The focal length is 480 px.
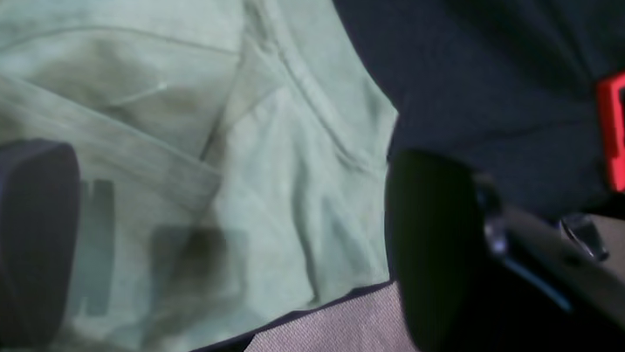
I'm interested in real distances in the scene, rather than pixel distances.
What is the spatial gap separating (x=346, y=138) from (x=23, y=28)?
0.12m

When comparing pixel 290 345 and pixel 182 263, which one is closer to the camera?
pixel 182 263

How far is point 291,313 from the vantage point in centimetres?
20.2

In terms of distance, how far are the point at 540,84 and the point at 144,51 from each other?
0.17 meters

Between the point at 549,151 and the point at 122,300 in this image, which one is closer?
the point at 122,300

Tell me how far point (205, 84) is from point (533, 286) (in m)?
0.14

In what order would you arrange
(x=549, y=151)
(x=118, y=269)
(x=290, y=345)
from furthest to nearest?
(x=290, y=345)
(x=549, y=151)
(x=118, y=269)

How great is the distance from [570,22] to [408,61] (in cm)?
8.1

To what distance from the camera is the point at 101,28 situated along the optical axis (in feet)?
0.53

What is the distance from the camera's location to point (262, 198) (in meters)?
0.19

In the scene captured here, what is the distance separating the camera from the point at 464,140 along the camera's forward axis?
0.23m

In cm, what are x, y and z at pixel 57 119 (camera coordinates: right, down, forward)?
(-8.9, -2.0, 15.7)

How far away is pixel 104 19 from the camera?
16.1 centimetres

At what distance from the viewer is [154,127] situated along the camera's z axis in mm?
170

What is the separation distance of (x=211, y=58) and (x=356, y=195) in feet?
0.26

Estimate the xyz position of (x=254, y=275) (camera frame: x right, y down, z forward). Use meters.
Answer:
(-0.024, 0.040, 0.191)

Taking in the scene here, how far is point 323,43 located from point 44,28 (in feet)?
0.33

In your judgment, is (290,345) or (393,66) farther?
(290,345)

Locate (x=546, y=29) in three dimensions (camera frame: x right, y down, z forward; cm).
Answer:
(10.0, -6.3, 23.6)

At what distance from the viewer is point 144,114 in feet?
0.55

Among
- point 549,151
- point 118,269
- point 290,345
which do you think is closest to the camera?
point 118,269

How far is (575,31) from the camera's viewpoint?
0.24m

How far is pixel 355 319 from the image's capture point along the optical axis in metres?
1.08
